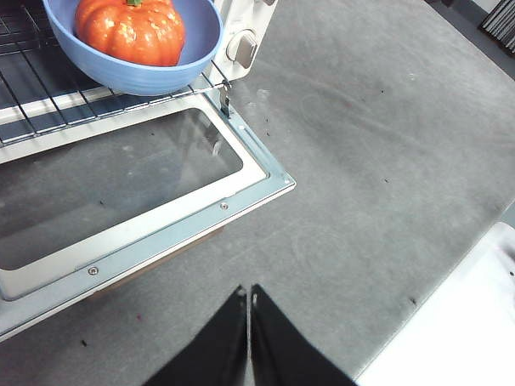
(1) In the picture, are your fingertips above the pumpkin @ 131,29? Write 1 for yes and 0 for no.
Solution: 0
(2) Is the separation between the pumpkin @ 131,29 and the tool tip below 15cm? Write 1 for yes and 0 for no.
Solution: 0
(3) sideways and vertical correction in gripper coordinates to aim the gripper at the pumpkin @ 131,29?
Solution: 9.1cm left, then 9.3cm up
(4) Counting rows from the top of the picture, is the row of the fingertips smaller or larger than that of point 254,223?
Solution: larger
